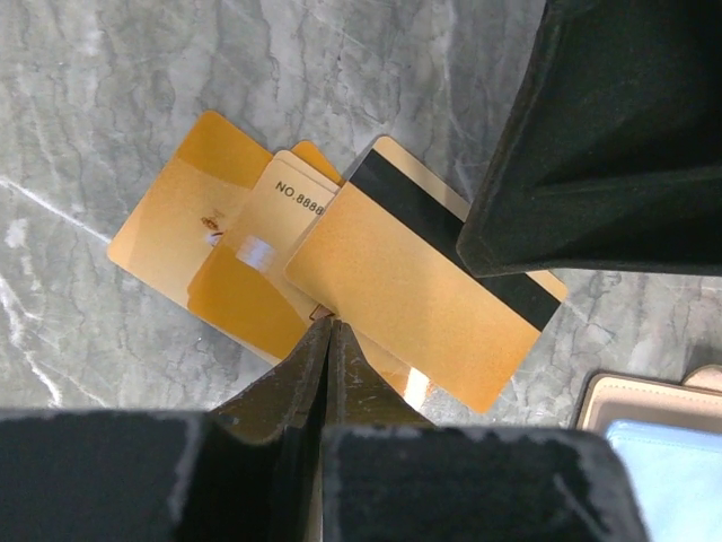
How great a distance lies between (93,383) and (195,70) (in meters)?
0.10

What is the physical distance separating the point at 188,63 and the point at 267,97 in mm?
24

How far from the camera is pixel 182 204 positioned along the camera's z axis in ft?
0.47

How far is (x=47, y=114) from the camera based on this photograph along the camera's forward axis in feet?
0.44

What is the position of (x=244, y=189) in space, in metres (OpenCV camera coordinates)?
(-0.035, -0.025, 0.146)

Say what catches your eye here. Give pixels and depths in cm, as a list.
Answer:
- grey marbled bench (45, 137): 13.5 cm
- striped card (406, 282): 16.0 cm

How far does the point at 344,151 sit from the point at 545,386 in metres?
0.11

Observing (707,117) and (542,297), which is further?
(542,297)

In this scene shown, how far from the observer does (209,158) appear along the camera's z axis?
14.3 centimetres

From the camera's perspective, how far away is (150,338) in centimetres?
15.1

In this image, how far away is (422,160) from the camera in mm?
155

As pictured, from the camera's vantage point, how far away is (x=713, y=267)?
0.312 ft

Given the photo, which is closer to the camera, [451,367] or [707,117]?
[707,117]

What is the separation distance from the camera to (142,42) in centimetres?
13.5

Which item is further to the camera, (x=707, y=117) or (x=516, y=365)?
(x=516, y=365)

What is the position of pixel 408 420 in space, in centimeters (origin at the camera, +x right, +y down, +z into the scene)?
(0.8, 2.4, 7.7)

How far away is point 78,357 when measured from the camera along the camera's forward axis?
0.15 meters
